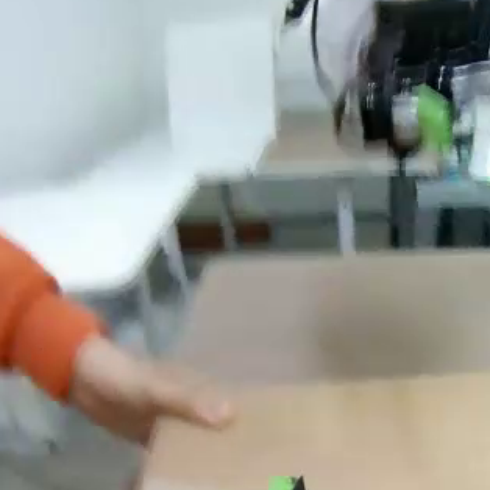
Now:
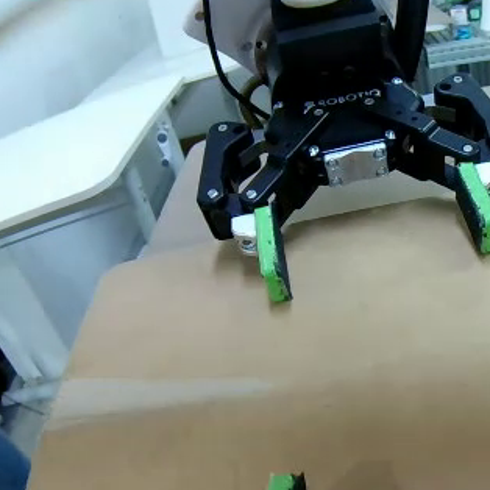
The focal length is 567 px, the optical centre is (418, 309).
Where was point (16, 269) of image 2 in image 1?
hidden
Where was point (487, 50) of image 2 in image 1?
[471, 196]
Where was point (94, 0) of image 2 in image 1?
[113, 73]
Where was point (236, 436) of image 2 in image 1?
out of view
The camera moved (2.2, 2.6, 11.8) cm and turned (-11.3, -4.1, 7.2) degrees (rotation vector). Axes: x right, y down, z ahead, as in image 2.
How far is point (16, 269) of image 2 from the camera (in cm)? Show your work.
Match in image 1: hidden, so can't triangulate
Estimated depth ≈ 132.5 cm
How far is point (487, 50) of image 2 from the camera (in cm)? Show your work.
Match in image 1: (471, 196)
Lens distortion: too large to triangulate
Estimated depth ≈ 146.6 cm
